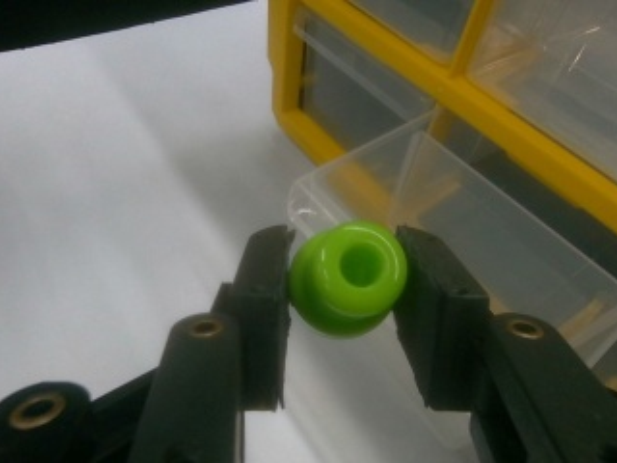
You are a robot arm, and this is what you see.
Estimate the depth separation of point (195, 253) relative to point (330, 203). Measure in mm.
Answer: The gap is 104 mm.
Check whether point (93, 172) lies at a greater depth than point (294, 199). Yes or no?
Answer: yes
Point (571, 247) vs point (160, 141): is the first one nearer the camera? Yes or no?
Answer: yes
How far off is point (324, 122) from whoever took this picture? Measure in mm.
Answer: Around 307 mm.
